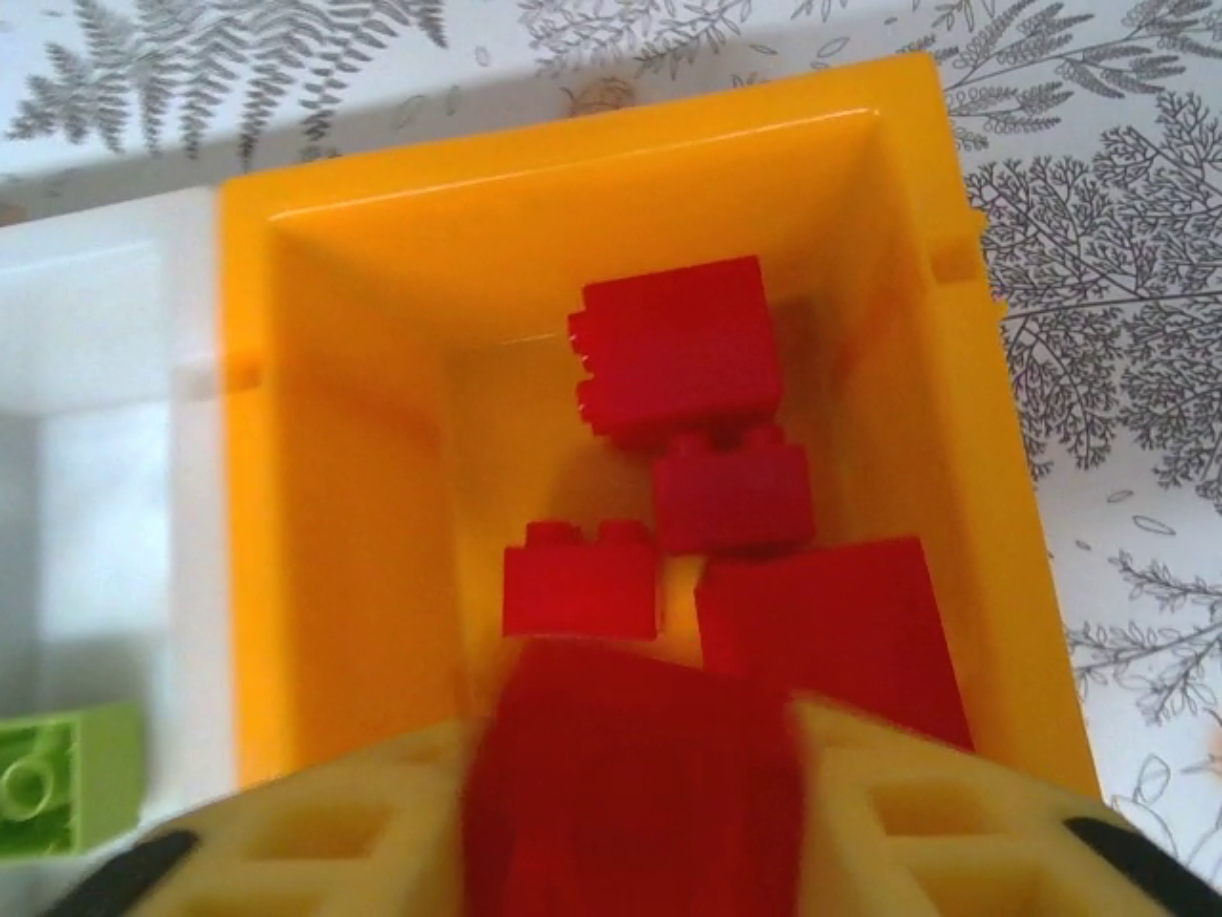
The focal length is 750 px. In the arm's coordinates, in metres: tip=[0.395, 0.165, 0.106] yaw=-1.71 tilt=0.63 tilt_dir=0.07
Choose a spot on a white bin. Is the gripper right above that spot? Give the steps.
White bin: at (111, 486)
Spot straight below the gripper: (626, 742)
Gap right in the image ≈ -0.155 m
Gap up in the image ≈ 0.050 m
Image right, in the arm's axes = (cos(yaw), sin(yaw)) = (cos(-1.71), sin(-1.71)) = (-0.139, -0.990)
Image up, in the arm's axes = (-sin(yaw), cos(yaw)) = (0.990, -0.139)
Move = gap right * image right + gap up * image up = -0.155 * (-0.139, -0.990) + 0.050 * (0.990, -0.139) = (0.071, 0.146) m
New position = tip + move = (0.395, 0.165) + (0.071, 0.146) = (0.466, 0.311) m
Distance to move = sqrt(0.071^2 + 0.146^2) = 0.162 m
Lined up (within 0.02 m)? 0.162 >= 0.02, so no
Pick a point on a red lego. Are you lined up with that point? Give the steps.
Red lego: at (676, 344)
Spot straight below the gripper: (626, 742)
Gap right in the image ≈ 0.004 m
Gap up in the image ≈ 0.069 m
Image right, in the arm's axes = (cos(yaw), sin(yaw)) = (cos(-1.71), sin(-1.71)) = (-0.139, -0.990)
Image up, in the arm's axes = (-sin(yaw), cos(yaw)) = (0.990, -0.139)
Move = gap right * image right + gap up * image up = 0.004 * (-0.139, -0.990) + 0.069 * (0.990, -0.139) = (0.068, -0.014) m
New position = tip + move = (0.395, 0.165) + (0.068, -0.014) = (0.463, 0.151) m
Distance to move = sqrt(0.068^2 + (-0.014)^2) = 0.069 m
Lined up (within 0.02 m)? 0.069 >= 0.02, so no
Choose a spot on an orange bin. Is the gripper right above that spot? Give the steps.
Orange bin: at (405, 285)
Spot straight below the gripper: (626, 742)
Gap right in the image ≈ -0.047 m
Gap up in the image ≈ 0.079 m
Image right, in the arm's axes = (cos(yaw), sin(yaw)) = (cos(-1.71), sin(-1.71)) = (-0.139, -0.990)
Image up, in the arm's axes = (-sin(yaw), cos(yaw)) = (0.990, -0.139)
Move = gap right * image right + gap up * image up = -0.047 * (-0.139, -0.990) + 0.079 * (0.990, -0.139) = (0.085, 0.036) m
New position = tip + move = (0.395, 0.165) + (0.085, 0.036) = (0.480, 0.201) m
Distance to move = sqrt(0.085^2 + 0.036^2) = 0.092 m
Lined up (within 0.02 m)? 0.092 >= 0.02, so no
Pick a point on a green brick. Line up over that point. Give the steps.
Green brick: at (69, 765)
Spot straight below the gripper: (626, 742)
Gap right in the image ≈ -0.143 m
Gap up in the image ≈ -0.019 m
Image right, in the arm's axes = (cos(yaw), sin(yaw)) = (cos(-1.71), sin(-1.71)) = (-0.139, -0.990)
Image up, in the arm's axes = (-sin(yaw), cos(yaw)) = (0.990, -0.139)
Move = gap right * image right + gap up * image up = -0.143 * (-0.139, -0.990) + (-0.019) * (0.990, -0.139) = (0.001, 0.144) m
New position = tip + move = (0.395, 0.165) + (0.001, 0.144) = (0.396, 0.309) m
Distance to move = sqrt(0.001^2 + 0.144^2) = 0.144 m
Already lined up (within 0.02 m)? 0.144 >= 0.02, so no
